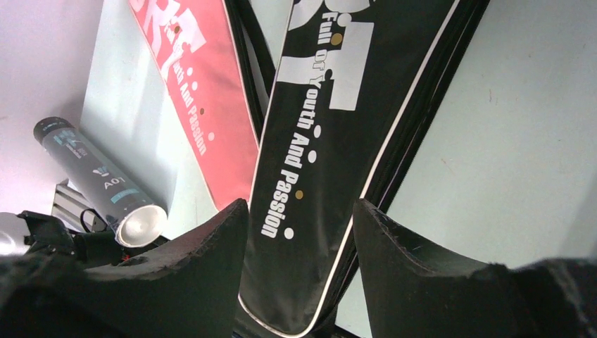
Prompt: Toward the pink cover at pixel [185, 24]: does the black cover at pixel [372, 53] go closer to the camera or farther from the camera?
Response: Farther

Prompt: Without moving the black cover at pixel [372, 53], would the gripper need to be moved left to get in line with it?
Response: No

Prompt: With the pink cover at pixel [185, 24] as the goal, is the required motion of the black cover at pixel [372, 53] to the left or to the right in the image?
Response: Left

